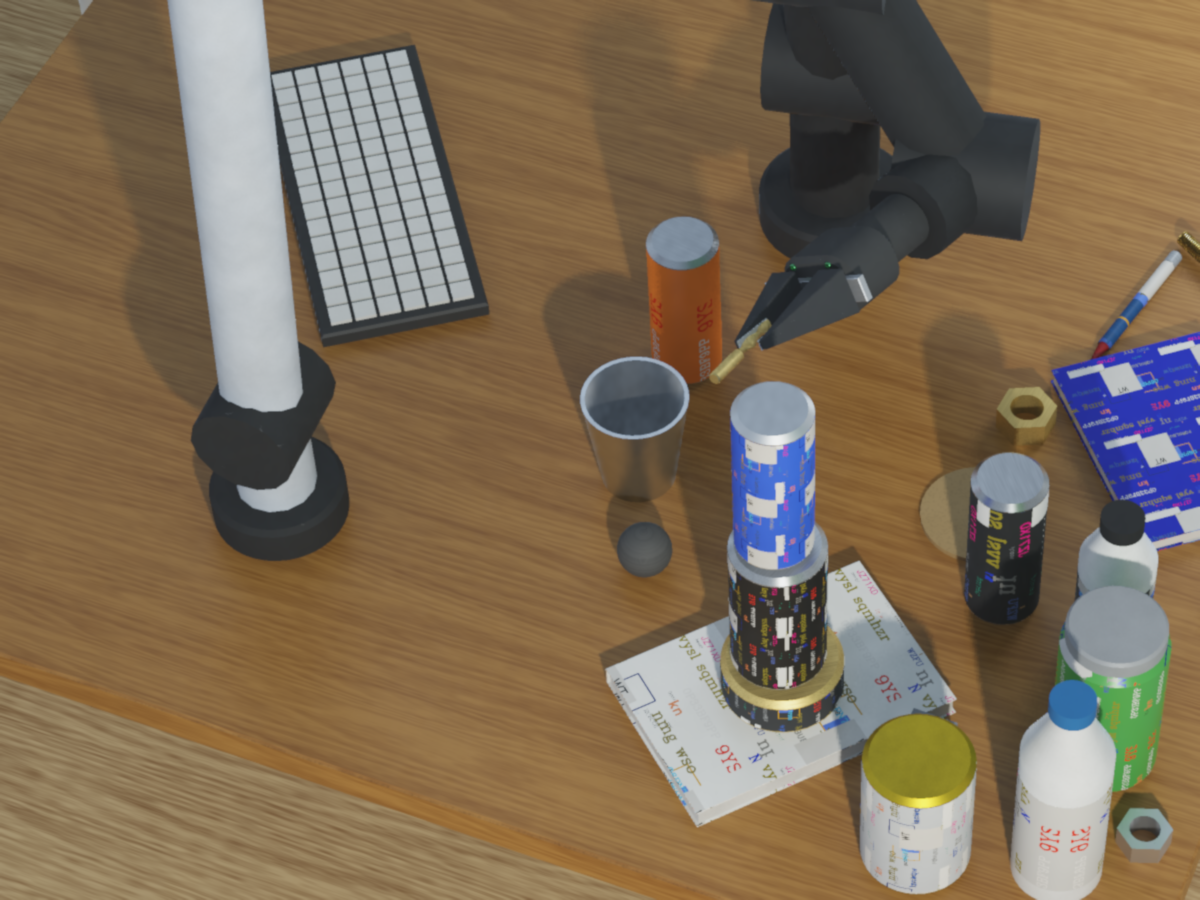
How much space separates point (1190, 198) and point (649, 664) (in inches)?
24.41

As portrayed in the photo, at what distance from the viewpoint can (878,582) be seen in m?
2.43

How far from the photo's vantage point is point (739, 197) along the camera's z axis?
2680 mm

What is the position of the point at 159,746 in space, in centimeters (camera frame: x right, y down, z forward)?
(-42.6, 28.7, 329.2)

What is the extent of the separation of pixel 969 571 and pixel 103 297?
72.6cm

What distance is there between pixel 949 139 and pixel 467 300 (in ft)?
1.35

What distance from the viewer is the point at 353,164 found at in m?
2.70

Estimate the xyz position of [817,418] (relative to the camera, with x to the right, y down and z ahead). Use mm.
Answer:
(162, -23, 2529)

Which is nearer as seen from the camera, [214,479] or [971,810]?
[971,810]

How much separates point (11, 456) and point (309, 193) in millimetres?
327

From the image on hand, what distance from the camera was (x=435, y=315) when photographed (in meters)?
2.60

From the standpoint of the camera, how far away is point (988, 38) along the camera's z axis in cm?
278.3

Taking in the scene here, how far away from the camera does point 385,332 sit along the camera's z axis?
102.27 inches

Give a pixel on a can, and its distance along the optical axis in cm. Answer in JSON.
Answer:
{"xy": [917, 803], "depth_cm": 217.5}

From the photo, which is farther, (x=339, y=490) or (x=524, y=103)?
(x=524, y=103)

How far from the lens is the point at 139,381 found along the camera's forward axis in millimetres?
2583

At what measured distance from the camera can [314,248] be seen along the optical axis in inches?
104.00
